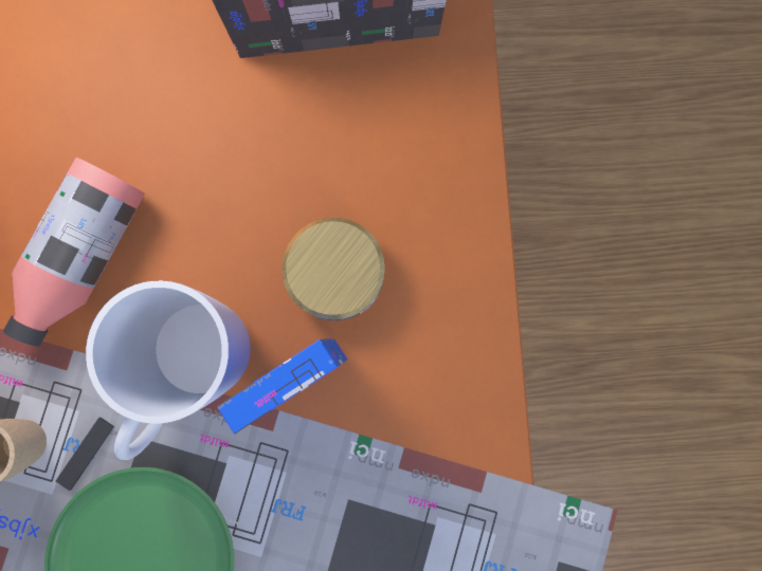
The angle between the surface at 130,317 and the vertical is 3°.
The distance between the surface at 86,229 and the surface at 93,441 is 18.0 cm.
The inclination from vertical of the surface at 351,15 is 0°.
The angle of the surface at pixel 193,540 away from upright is 90°.
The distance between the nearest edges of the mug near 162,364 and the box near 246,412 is 1.1 cm.
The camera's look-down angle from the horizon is 85°.
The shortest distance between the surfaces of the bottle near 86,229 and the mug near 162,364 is 5.3 cm.
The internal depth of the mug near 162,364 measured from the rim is 11.2 cm.
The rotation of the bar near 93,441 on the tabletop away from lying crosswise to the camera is 57°.
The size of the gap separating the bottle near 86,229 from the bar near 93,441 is 7.7 cm.
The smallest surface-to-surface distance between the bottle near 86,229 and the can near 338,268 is 12.9 cm.
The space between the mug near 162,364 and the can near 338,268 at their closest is 4.6 cm.
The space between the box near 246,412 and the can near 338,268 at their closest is 1.6 cm.
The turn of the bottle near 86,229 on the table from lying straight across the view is 63°.
